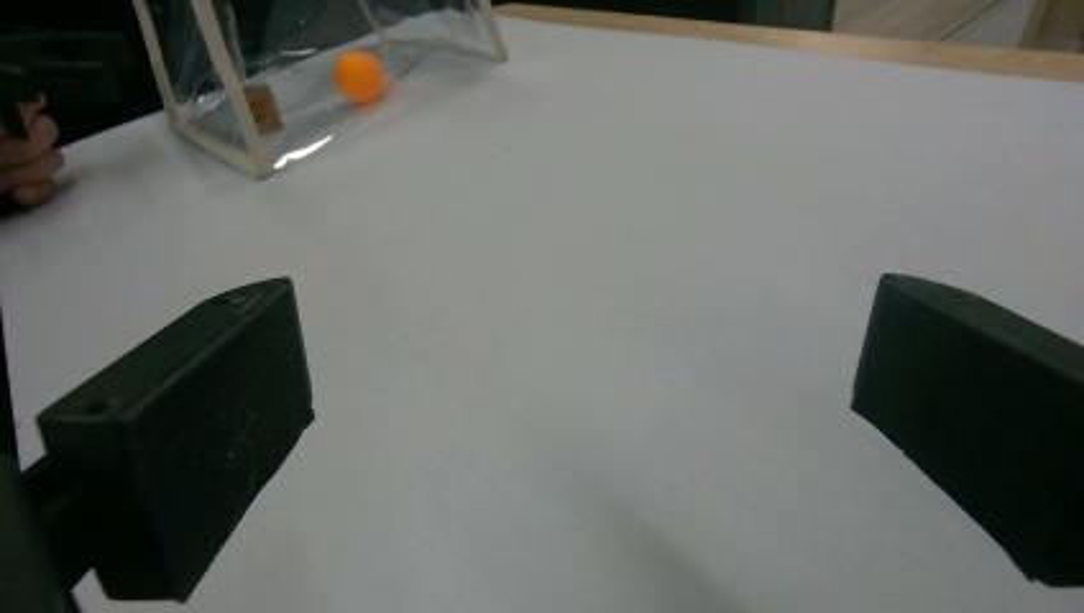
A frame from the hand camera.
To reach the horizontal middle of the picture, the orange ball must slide right.
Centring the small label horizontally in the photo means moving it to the right.
